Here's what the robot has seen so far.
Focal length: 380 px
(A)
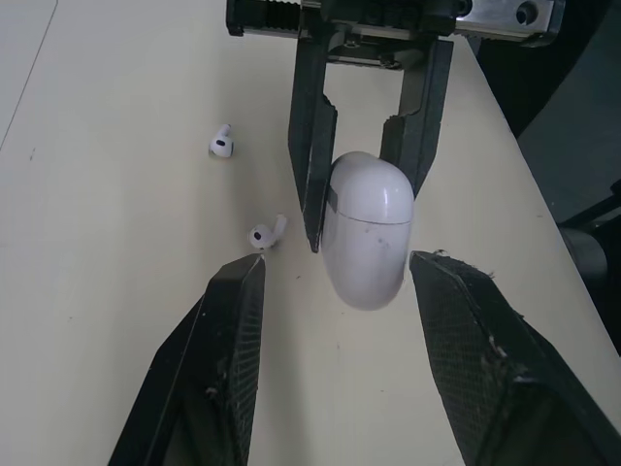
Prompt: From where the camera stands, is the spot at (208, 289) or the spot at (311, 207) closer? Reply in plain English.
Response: Of the spot at (208, 289) and the spot at (311, 207), the camera is closer to the spot at (208, 289).

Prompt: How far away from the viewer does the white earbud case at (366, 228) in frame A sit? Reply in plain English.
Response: The white earbud case at (366, 228) in frame A is at a depth of 9.2 cm.

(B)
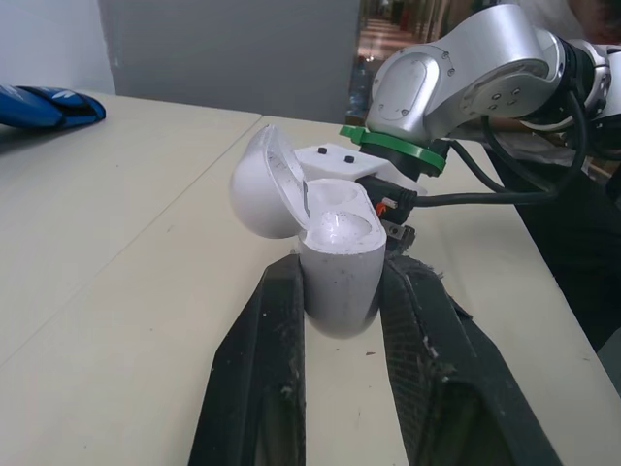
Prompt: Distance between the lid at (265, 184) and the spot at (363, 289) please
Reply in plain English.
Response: The distance of the lid at (265, 184) from the spot at (363, 289) is about 3.3 cm.

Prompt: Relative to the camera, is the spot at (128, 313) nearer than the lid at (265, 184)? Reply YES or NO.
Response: NO

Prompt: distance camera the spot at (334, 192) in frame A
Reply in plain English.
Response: In camera coordinates, the spot at (334, 192) in frame A has a depth of 10.8 cm.

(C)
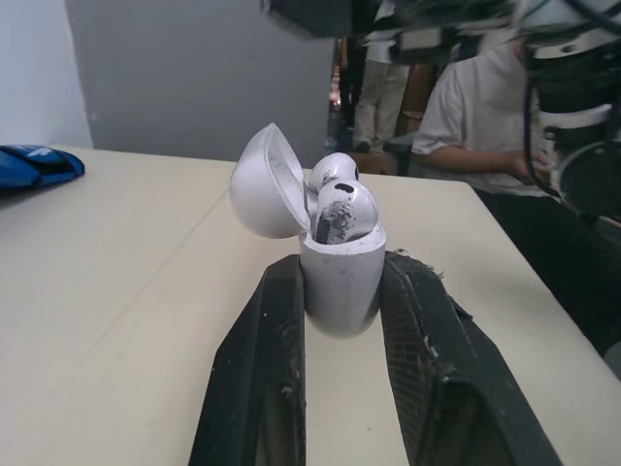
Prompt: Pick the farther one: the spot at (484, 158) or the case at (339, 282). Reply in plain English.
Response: When the spot at (484, 158) and the case at (339, 282) are compared by camera distance, the farther is the spot at (484, 158).

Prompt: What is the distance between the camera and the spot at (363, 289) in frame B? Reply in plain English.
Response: From the look of it, the spot at (363, 289) in frame B is 8.5 cm from the camera.

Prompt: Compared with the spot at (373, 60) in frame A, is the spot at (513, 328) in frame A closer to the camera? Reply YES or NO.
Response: YES

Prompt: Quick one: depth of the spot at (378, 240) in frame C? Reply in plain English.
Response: The spot at (378, 240) in frame C appears at a camera distance of 8.2 cm.

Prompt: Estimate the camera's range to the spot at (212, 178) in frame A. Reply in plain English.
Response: The z-distance from the camera to the spot at (212, 178) in frame A is 24.5 cm.

